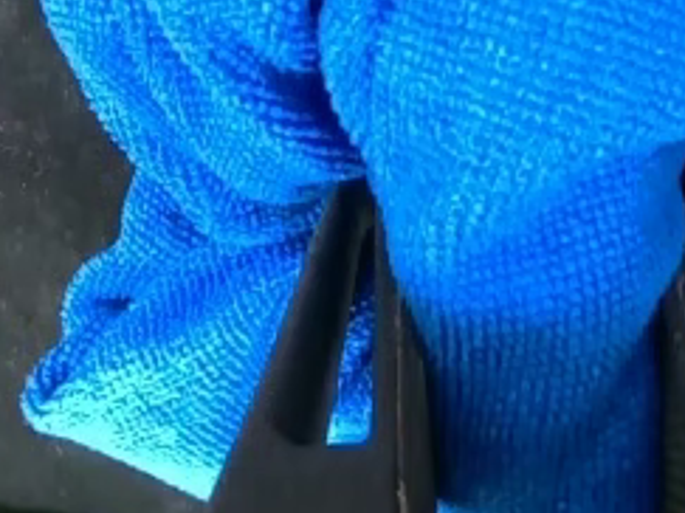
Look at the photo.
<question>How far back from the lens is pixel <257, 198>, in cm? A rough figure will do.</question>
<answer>It's roughly 11 cm from the lens.</answer>
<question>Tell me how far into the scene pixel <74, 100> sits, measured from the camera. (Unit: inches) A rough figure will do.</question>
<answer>That's 5 in.</answer>
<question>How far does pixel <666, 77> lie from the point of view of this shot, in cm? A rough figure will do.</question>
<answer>7 cm, roughly.</answer>
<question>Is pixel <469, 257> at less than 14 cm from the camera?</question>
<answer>Yep</answer>
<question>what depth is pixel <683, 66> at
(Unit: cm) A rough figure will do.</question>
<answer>About 7 cm from the camera.</answer>
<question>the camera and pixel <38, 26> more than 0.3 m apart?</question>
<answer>Nope</answer>
